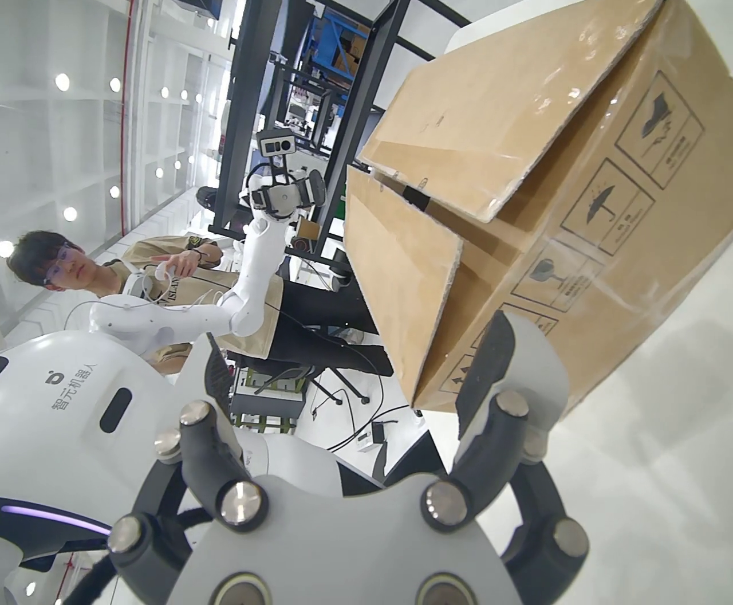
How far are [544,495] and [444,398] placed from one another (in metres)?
0.119

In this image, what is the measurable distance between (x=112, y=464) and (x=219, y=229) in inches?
27.36

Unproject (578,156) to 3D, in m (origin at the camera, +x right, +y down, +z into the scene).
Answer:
(0.092, -0.061, 0.109)

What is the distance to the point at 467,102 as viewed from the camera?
175mm

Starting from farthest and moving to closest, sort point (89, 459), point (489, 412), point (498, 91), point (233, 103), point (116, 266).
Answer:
point (116, 266) > point (233, 103) > point (89, 459) > point (498, 91) > point (489, 412)

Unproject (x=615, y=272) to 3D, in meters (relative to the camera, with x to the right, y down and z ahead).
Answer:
(0.141, -0.015, 0.144)

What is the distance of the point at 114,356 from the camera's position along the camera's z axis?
39.8 centimetres

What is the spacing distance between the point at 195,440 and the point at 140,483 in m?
0.413

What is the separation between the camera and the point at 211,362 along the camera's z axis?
0.324 feet

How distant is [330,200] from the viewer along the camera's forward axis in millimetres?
904

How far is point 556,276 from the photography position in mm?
139

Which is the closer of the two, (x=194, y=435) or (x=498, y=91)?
(x=194, y=435)

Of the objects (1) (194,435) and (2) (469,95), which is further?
(2) (469,95)

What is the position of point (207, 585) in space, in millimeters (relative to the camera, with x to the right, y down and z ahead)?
(-26, 49, 44)

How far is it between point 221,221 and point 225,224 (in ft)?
0.129

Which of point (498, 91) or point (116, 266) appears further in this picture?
point (116, 266)

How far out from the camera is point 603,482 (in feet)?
0.651

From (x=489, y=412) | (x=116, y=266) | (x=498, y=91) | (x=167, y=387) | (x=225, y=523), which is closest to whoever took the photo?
(x=225, y=523)

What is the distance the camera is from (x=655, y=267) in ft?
0.475

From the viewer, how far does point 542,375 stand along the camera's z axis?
0.077 meters

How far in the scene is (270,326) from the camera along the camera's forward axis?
1.034 m

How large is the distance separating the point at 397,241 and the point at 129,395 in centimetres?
43.4

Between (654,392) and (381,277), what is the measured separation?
220 millimetres
